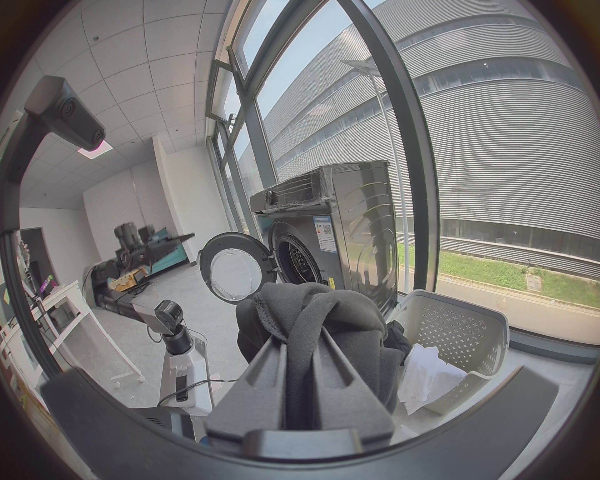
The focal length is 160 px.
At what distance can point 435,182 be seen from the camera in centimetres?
52.5

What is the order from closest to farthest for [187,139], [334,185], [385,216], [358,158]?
[334,185]
[385,216]
[358,158]
[187,139]

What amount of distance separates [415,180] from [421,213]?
0.432ft

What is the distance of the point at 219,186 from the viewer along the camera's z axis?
4.07 metres

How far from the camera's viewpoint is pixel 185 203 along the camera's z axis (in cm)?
371.6

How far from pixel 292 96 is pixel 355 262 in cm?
142.9

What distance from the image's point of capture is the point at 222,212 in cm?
429.7

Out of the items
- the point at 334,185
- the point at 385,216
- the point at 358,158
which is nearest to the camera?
the point at 334,185

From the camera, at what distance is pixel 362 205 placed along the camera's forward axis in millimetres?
496

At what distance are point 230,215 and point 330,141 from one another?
13.137 feet

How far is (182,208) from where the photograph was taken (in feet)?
12.10

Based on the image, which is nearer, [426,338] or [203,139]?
[426,338]

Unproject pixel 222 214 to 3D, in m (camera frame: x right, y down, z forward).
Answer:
(-2.197, -0.731, 4.291)

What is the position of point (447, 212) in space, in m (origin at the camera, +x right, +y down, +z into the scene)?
(0.628, -0.117, 0.539)

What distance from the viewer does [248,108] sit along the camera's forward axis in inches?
59.52

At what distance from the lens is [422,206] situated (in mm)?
533

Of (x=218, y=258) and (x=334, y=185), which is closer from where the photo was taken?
(x=334, y=185)

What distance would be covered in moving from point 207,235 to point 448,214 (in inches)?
189.41

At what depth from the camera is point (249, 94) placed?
142.2 centimetres

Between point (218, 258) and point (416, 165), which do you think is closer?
point (416, 165)

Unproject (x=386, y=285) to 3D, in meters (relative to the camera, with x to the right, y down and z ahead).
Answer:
(0.389, 0.204, 0.666)

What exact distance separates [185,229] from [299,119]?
3749 millimetres

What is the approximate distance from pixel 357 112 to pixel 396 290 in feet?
3.25
